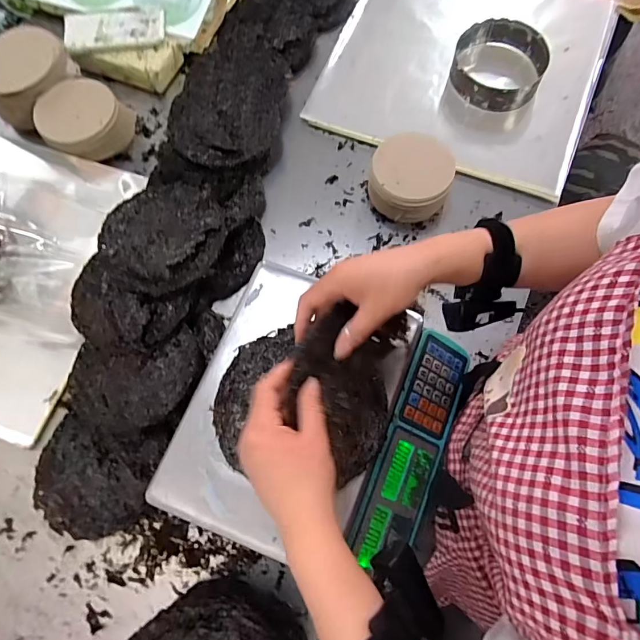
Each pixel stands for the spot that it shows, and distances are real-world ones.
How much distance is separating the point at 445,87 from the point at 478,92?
74mm

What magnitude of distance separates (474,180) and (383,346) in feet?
1.682

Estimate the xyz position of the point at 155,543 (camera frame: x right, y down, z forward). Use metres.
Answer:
(-0.234, 0.321, 0.632)

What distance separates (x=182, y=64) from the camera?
35.00 inches

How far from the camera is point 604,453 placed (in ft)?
0.666

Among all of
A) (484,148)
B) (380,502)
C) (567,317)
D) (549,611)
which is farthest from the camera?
(484,148)

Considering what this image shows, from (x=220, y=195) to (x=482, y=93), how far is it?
516 mm

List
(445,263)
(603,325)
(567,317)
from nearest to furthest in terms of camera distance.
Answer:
(603,325) → (567,317) → (445,263)

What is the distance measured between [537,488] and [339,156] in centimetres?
73.6

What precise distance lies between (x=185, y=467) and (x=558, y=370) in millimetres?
408

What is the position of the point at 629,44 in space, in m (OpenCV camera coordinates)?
(1.141, -1.014, 1.586)

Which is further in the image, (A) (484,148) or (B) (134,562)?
(A) (484,148)

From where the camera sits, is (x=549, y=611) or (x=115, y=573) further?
(x=115, y=573)

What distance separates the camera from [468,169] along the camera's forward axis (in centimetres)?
80.3

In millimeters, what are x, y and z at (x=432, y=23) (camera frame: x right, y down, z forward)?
(238, -620, 924)

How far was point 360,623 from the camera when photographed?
0.946 feet

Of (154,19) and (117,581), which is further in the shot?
(154,19)

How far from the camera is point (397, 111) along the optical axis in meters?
0.840

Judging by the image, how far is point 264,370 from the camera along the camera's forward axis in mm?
533

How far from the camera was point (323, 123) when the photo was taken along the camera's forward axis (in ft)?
2.792

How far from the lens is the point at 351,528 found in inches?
19.63

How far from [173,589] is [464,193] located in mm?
780

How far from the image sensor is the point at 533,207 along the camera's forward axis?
30.41 inches
